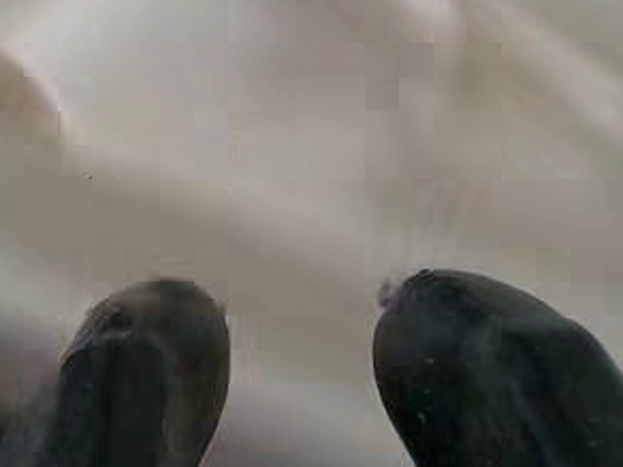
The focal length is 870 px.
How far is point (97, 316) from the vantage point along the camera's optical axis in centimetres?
9.0

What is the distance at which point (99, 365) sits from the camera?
2.77 inches

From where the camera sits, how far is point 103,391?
6.7cm

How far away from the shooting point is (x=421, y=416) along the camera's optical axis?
85 millimetres

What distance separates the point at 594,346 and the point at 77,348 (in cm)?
4.6

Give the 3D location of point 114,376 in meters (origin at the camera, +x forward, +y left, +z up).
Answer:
(0.069, 0.016, -0.012)

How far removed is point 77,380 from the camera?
6.9 centimetres

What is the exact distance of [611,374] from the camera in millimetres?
70

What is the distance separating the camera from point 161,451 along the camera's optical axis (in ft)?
0.215

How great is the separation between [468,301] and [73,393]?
0.123ft

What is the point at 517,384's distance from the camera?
7.0 cm

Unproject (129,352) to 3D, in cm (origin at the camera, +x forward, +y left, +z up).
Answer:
(7.3, 1.6, -1.0)

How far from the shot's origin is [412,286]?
0.092 m

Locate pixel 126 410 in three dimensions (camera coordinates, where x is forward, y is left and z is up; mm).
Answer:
(66, 14, -14)
